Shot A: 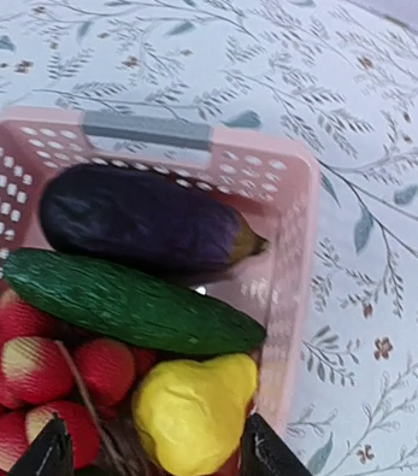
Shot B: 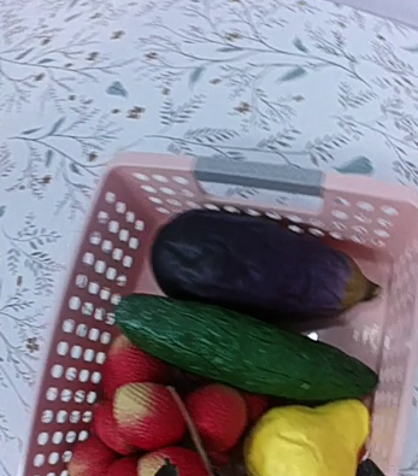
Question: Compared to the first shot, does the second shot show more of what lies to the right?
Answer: no

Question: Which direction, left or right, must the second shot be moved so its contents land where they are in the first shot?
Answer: left

